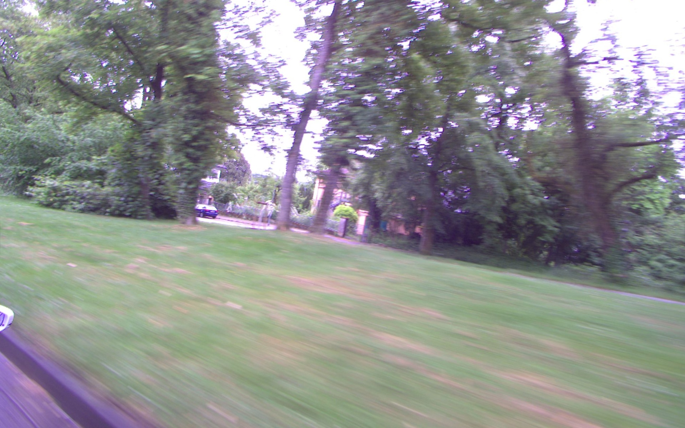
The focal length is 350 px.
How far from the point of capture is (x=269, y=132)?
46.7ft

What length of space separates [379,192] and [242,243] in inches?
636

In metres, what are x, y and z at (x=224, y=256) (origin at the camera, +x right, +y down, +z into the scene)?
(-2.60, 0.68, 7.64)

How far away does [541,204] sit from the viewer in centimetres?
2302

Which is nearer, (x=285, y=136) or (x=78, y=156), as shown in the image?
(x=285, y=136)

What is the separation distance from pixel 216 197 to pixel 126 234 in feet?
130

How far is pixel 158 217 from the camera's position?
18243 millimetres

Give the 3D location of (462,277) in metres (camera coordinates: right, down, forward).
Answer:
(2.34, 1.02, 6.95)

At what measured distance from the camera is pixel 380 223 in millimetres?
31187

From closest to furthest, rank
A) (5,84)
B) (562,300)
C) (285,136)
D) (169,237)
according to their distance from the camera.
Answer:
(562,300), (169,237), (285,136), (5,84)

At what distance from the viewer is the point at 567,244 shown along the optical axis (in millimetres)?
22837

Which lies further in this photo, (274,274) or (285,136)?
(285,136)

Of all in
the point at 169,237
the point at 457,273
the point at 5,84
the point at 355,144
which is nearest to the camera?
the point at 457,273

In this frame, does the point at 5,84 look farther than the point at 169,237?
Yes

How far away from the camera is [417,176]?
2036 centimetres

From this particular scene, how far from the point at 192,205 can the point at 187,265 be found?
6.92 m

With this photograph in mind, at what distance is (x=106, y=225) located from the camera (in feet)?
37.1

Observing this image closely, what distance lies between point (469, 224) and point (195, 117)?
69.5ft

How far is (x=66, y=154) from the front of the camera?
18546mm

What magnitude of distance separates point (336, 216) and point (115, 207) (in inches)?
967

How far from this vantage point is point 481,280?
6850 millimetres

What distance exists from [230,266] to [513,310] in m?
5.03

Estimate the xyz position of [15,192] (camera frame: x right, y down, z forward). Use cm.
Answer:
(-1909, -177, 2048)
